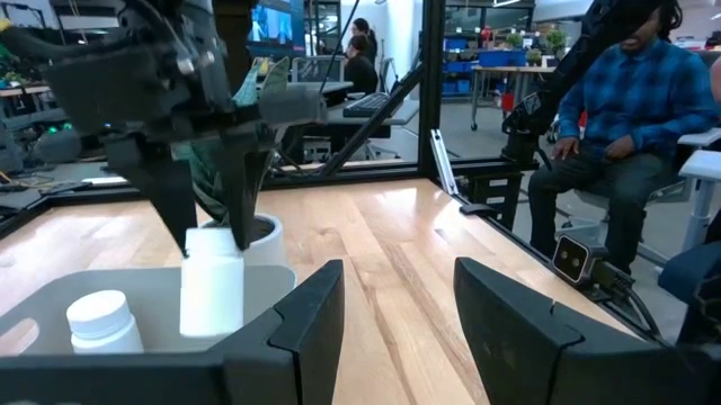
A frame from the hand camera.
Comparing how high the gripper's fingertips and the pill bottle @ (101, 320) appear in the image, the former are higher.
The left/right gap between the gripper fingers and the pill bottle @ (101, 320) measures 19.3 cm to the left.
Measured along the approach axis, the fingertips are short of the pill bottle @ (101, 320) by 11.3 cm.
